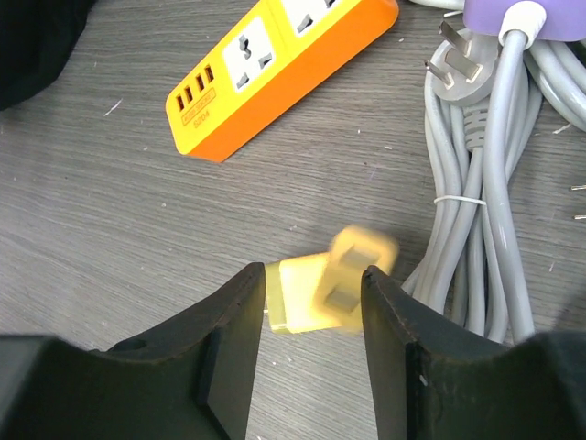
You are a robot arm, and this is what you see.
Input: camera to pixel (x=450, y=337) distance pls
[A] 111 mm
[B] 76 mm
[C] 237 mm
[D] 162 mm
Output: [B] 76 mm
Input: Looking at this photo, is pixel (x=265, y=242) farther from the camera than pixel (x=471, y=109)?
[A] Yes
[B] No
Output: [A] Yes
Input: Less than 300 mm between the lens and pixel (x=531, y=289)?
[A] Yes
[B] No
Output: [A] Yes
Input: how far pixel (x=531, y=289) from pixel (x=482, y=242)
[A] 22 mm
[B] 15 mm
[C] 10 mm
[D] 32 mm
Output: [D] 32 mm
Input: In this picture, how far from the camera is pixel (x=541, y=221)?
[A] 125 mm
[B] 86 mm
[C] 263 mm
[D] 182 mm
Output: [D] 182 mm
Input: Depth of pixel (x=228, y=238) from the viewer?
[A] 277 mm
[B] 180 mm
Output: [A] 277 mm
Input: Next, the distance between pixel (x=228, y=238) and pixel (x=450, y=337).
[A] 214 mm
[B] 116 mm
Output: [A] 214 mm
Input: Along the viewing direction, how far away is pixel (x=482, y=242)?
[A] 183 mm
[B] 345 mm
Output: [A] 183 mm
